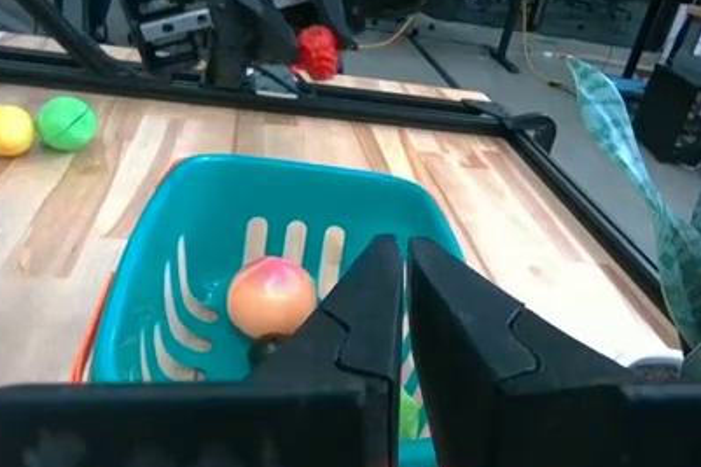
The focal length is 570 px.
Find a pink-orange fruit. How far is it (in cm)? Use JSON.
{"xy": [273, 298], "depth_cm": 39.0}
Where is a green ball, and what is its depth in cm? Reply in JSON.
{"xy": [69, 119], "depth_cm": 62.5}
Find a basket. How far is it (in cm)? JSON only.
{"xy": [238, 209], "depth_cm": 45.6}
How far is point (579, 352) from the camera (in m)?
0.065
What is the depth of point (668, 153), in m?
2.994
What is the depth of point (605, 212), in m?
0.702
